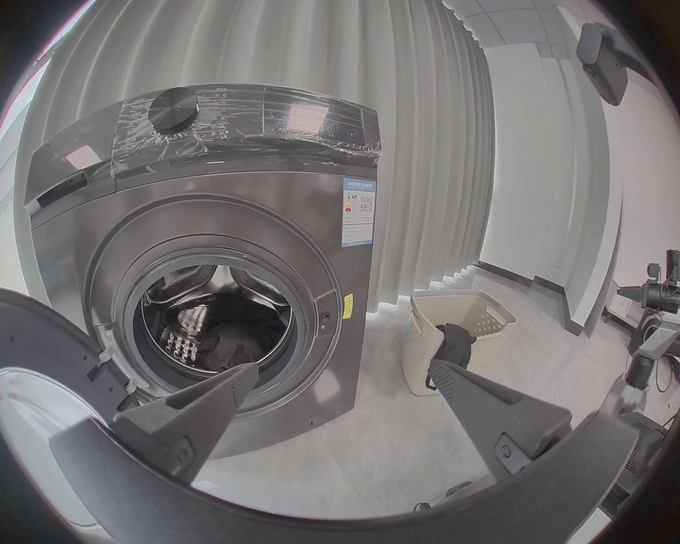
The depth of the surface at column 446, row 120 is 88.8 cm.
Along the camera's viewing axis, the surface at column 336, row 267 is 30.8 cm out.
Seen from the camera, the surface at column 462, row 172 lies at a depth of 113.1 cm.
